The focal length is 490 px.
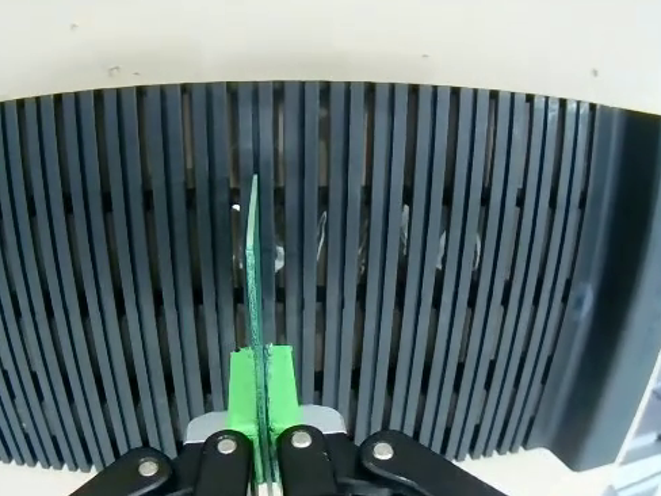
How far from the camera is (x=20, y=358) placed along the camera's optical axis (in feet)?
0.601

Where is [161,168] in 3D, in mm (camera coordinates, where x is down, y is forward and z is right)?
(-29, 167, -60)

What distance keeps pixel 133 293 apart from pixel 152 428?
0.225 ft

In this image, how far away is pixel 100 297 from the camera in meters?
0.181

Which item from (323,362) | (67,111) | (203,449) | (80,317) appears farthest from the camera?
(323,362)

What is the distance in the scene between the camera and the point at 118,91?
6.20 inches

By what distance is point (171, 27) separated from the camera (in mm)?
170

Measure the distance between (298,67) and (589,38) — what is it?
0.136 m

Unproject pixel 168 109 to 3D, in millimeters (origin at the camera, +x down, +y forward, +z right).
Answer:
(-49, 161, -56)

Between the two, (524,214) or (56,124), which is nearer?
(56,124)

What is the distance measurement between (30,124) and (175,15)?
69 mm

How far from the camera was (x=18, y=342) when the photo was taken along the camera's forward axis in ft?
0.592

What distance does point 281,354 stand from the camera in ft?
0.458

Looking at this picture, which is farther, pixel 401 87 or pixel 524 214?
pixel 524 214

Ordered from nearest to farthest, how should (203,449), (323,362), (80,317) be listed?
(203,449), (80,317), (323,362)

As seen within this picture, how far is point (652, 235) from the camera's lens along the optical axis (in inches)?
7.04

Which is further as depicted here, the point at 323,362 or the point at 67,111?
the point at 323,362

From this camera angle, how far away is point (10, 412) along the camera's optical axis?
0.630ft

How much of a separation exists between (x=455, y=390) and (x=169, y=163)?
6.34 inches

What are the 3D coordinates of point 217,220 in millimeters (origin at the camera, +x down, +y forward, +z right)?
(-10, 179, -42)

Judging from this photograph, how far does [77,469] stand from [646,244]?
0.291 metres

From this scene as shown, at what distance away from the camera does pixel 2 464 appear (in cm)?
21.3

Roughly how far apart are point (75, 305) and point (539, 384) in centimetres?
21.6
